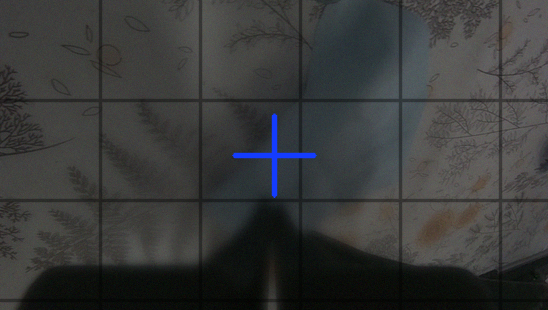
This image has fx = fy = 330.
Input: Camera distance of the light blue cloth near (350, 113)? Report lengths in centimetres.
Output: 16.8 centimetres
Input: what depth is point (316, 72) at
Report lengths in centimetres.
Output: 15.1 centimetres
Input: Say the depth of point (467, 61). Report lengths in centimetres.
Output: 19.2 centimetres
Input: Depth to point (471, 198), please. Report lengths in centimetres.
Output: 28.2 centimetres
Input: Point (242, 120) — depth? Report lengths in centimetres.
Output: 14.7 centimetres
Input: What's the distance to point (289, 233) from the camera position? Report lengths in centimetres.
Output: 10.1 centimetres
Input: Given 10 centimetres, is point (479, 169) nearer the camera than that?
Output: no
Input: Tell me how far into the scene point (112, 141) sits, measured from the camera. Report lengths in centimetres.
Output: 12.8 centimetres
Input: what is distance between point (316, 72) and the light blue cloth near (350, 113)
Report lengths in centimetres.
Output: 3.0 centimetres
